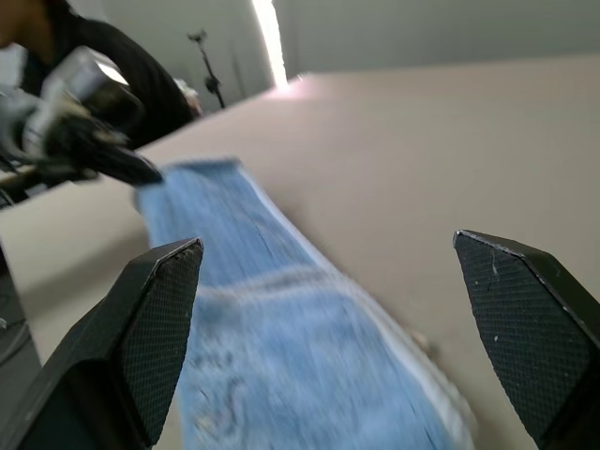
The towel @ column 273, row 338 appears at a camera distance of 20.3cm.
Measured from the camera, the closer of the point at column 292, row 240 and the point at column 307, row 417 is the point at column 307, row 417.
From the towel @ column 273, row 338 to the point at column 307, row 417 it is 5.0cm.
